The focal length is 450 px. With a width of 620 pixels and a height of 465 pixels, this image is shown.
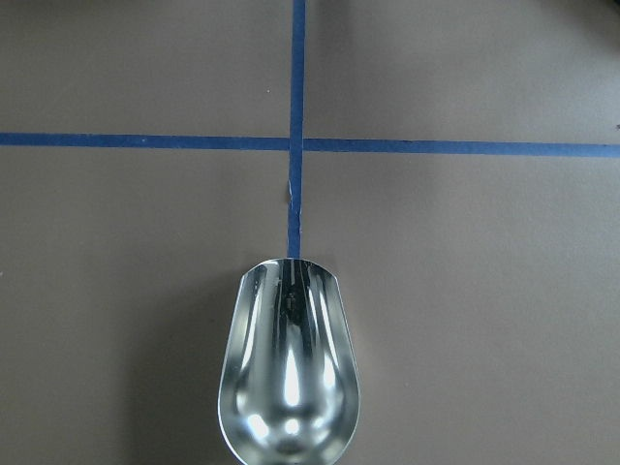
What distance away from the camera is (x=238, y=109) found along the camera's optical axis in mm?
349

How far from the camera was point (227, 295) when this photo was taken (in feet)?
1.136

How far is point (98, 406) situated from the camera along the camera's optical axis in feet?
1.122

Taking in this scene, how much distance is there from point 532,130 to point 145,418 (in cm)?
37.5

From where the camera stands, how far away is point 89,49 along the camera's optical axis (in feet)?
1.142

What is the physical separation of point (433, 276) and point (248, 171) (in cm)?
16.6

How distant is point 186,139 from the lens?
34.8 cm

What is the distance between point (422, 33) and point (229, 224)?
21.4 centimetres

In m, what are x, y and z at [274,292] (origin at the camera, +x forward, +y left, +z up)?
(0.330, 0.027, -0.045)

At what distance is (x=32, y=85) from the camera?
0.347 m

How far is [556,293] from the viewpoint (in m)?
0.351

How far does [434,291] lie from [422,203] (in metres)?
0.069

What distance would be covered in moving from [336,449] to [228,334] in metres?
0.114

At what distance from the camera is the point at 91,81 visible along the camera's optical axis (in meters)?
0.348

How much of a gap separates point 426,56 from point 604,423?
12.59 inches

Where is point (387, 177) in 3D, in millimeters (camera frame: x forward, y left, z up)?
(350, -59, 42)

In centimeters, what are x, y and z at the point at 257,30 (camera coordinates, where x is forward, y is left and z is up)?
(35.1, 4.2, 15.7)

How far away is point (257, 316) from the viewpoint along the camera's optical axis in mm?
324
